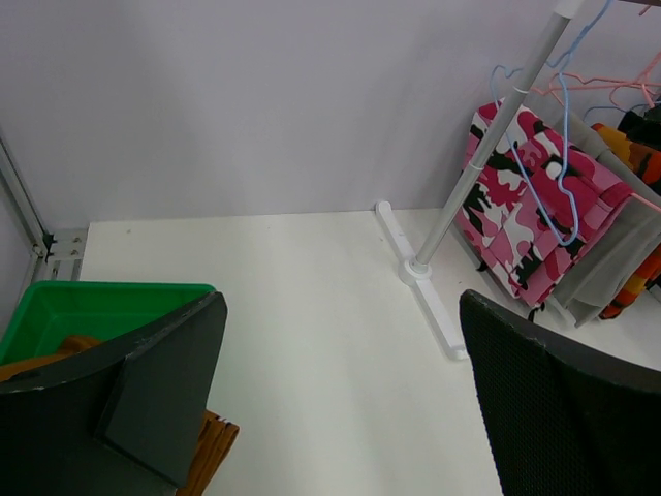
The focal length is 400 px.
Give me the depth of the spot at (x=54, y=19).
[A] 22 centimetres [B] 48 centimetres [C] 104 centimetres
[B]

Is the distance from the camera to the spot at (x=396, y=182) smaller than the distance from the camera to the spot at (x=116, y=194)?
[A] Yes [B] No
[B]

Find the distance between the spot at (x=54, y=19) and the spot at (x=32, y=289).
[A] 34 centimetres [B] 22 centimetres
[A]

Which object, the spot at (x=218, y=345) or the spot at (x=561, y=146), has more distance to the camera?
[A] the spot at (x=561, y=146) [B] the spot at (x=218, y=345)
[A]

distance the spot at (x=561, y=146) and the spot at (x=396, y=182)
[A] 21 centimetres [B] 31 centimetres
[B]

From the camera, how far is the spot at (x=32, y=289)?
[A] 53 centimetres [B] 211 centimetres [C] 422 centimetres [D] 106 centimetres
[A]

Between the spot at (x=493, y=317) and the spot at (x=218, y=345), what's the distance?
[A] 3 centimetres [B] 9 centimetres [C] 2 centimetres [D] 5 centimetres
[B]

